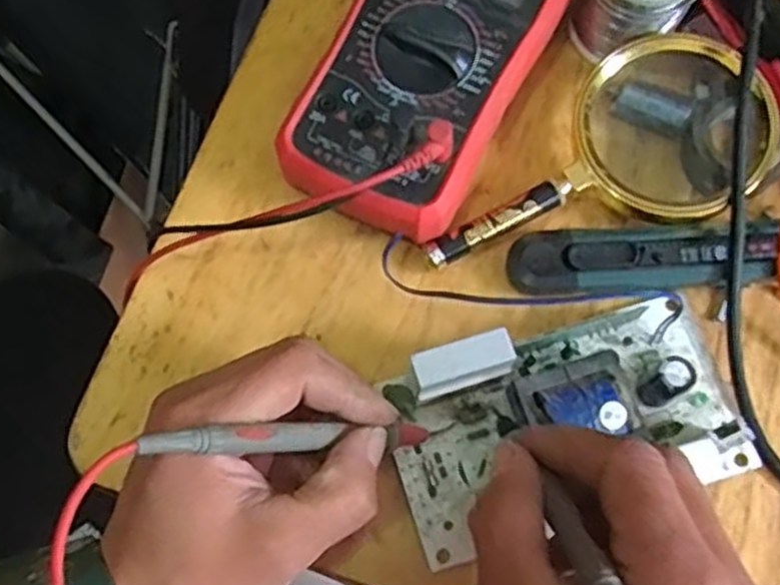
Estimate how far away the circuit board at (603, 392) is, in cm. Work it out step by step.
Endpoints: (400, 485), (723, 380)
Actual size ~ 14.2 cm
Apparent size = sqrt((723 - 400)**2 + (485 - 380)**2) = 340 px
Focal length ~ 790 px
Distance from the camera = focal length * actual size / apparent size = 790 * 14.2 / 340 = 33.0 cm
